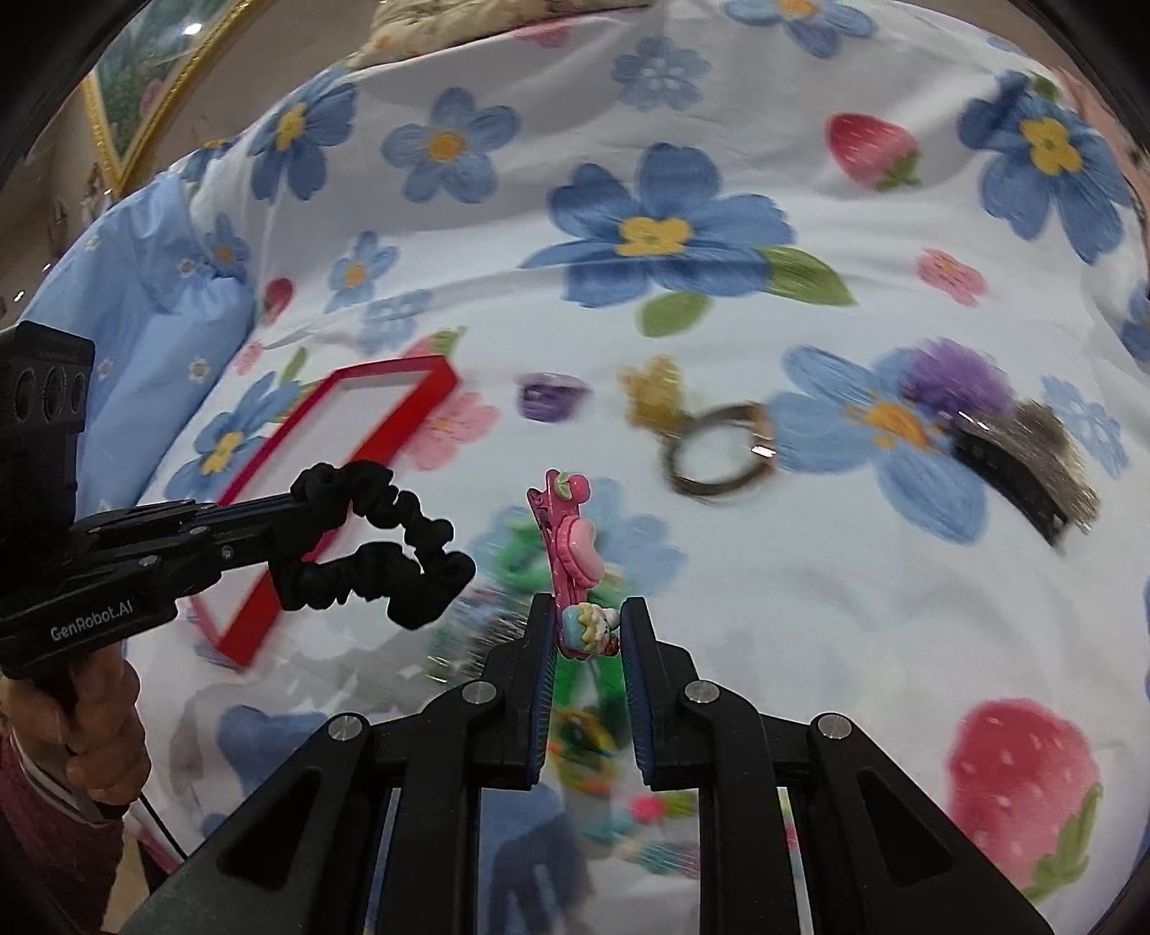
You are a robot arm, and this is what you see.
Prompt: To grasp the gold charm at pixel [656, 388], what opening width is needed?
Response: 3.0 centimetres

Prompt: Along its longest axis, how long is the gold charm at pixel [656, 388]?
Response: 4.2 centimetres

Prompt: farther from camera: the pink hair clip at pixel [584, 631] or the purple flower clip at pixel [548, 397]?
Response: The purple flower clip

